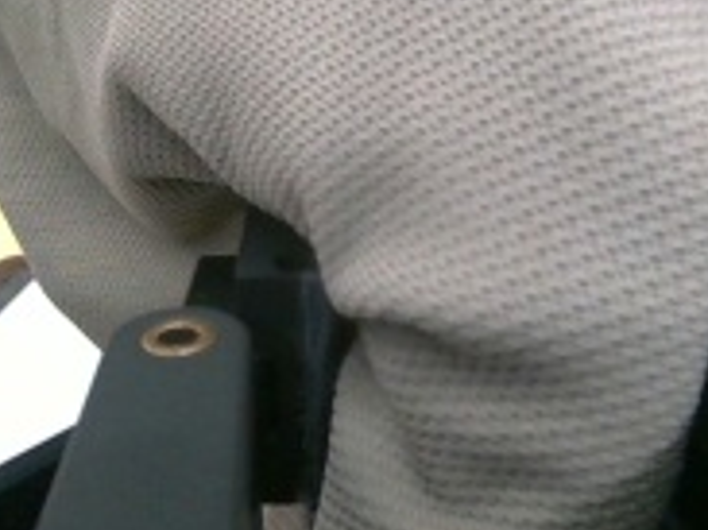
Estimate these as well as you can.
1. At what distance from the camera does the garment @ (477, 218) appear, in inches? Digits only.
2.6
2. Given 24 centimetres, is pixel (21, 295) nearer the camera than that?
no
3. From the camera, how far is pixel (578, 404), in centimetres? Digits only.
6.7
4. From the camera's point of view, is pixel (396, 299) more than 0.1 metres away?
no
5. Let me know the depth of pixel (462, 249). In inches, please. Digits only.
2.6
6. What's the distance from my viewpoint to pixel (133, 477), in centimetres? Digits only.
6.0
